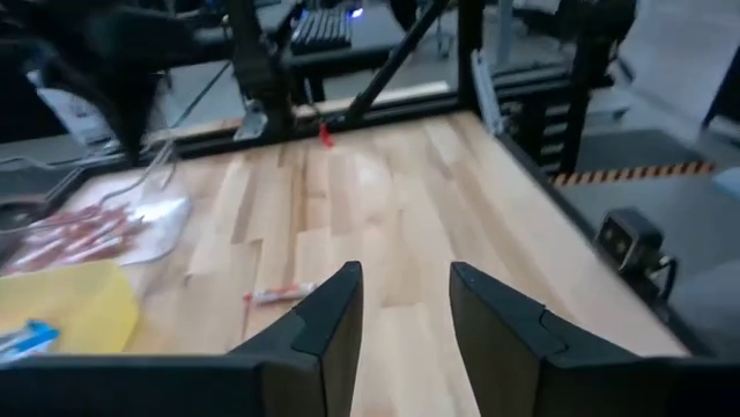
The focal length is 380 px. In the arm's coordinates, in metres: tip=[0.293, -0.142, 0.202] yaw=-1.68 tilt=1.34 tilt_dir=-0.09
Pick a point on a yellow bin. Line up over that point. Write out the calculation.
Yellow bin: at (78, 297)
Going straight down, the gripper lands: below the image
Error right in the image ≈ -0.336 m
Error up in the image ≈ 0.193 m
Image right, in the arm's axes = (cos(yaw), sin(yaw)) = (cos(-1.68), sin(-1.68)) = (-0.109, -0.994)
Image up, in the arm's axes = (-sin(yaw), cos(yaw)) = (0.994, -0.109)
Move = error right · image right + error up · image up = -0.336 · (-0.109, -0.994) + 0.193 · (0.994, -0.109) = (0.228, 0.313) m
New position = tip + move = (0.293, -0.142) + (0.228, 0.313) = (0.521, 0.171) m
Length of the move = √(0.228² + 0.313²) = 0.387 m
Lined up before the move (within 0.02 m)? 0.387 ≥ 0.02, so no
